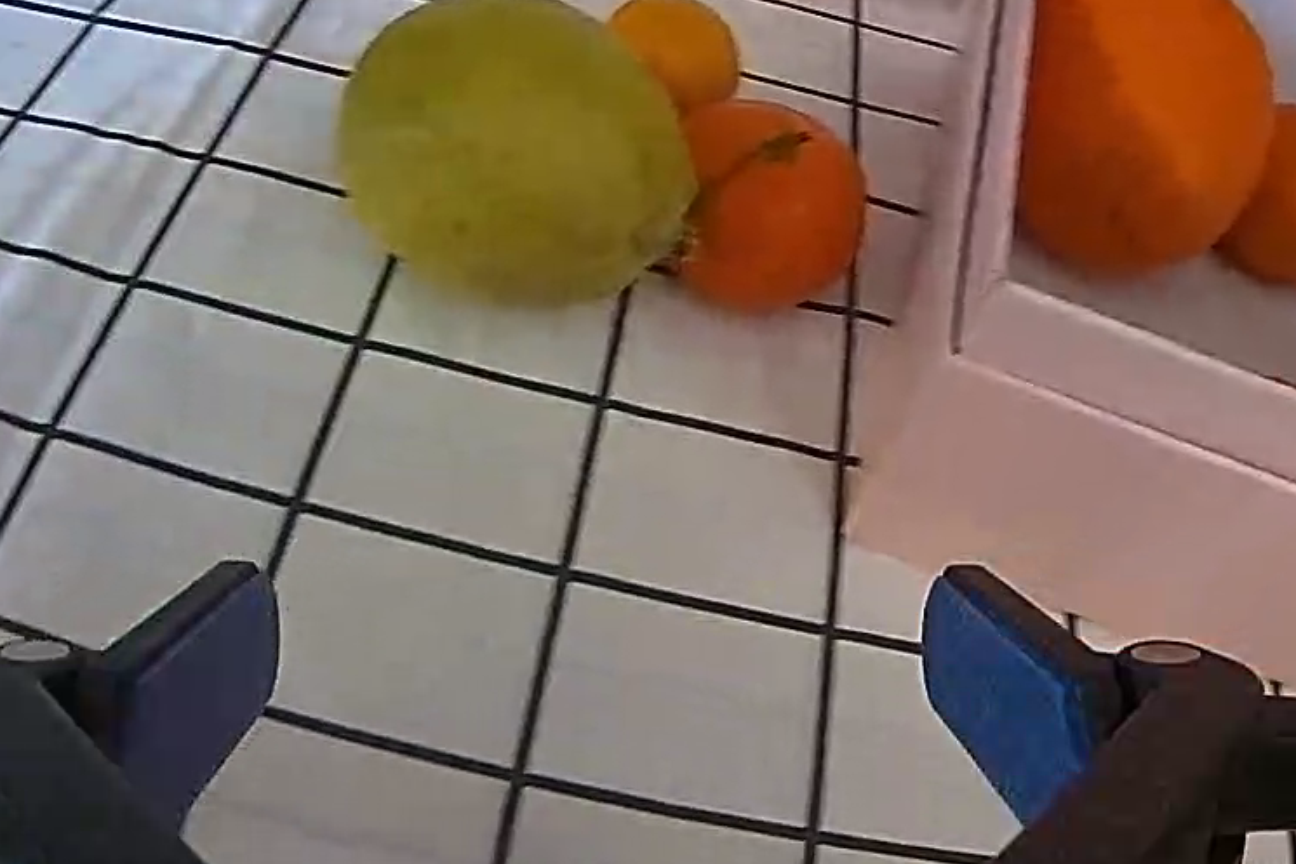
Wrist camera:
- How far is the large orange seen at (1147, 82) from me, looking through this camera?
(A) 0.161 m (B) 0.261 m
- (B) 0.261 m
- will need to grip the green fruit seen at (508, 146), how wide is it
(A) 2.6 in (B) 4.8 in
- (A) 2.6 in
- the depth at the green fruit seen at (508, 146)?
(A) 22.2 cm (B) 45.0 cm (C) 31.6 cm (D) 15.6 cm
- (A) 22.2 cm
